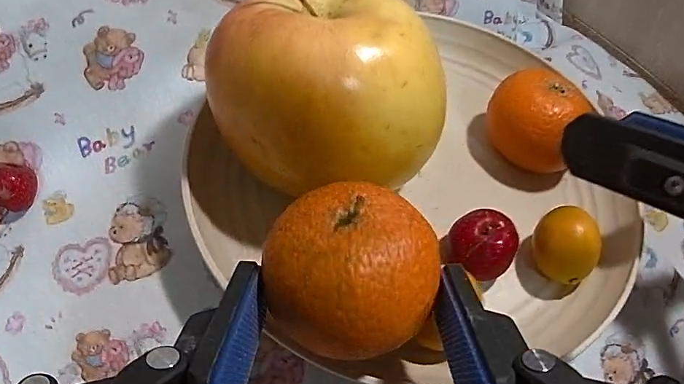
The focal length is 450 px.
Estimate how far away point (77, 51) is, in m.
0.168
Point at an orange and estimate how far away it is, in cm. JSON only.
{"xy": [352, 269], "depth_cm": 10.0}
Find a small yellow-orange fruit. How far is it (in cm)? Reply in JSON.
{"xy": [567, 244], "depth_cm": 15.0}
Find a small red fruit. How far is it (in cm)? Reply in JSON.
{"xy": [483, 244], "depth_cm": 15.3}
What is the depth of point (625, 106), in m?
0.265
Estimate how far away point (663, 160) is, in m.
0.090
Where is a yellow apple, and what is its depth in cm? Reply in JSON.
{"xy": [327, 87], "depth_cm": 12.8}
